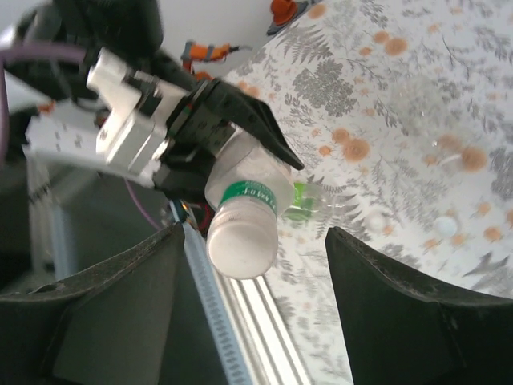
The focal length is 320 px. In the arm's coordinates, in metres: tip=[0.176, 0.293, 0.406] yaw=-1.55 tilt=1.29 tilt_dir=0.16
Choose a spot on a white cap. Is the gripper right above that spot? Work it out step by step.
White cap: pixel (241, 241)
Where the gripper would land: (272, 241)
Error right in the picture: about -0.015 m
Error up in the picture: about 0.000 m
Picture right, in the arm's axes = (cos(yaw), sin(yaw)) = (cos(-1.55), sin(-1.55)) = (0.021, -1.000)
Picture up, in the arm's axes = (-sin(yaw), cos(yaw)) = (1.000, 0.021)
Move = error right * picture right + error up * picture up = -0.015 * (0.021, -1.000) + 0.000 * (1.000, 0.021) = (0.000, 0.015) m
Target = tip + move = (0.176, 0.293) + (0.000, 0.015) = (0.176, 0.308) m
Length of the move = sqrt(0.000^2 + 0.015^2) = 0.015 m
Lined up (within 0.02 m)? 0.015 < 0.02, so yes
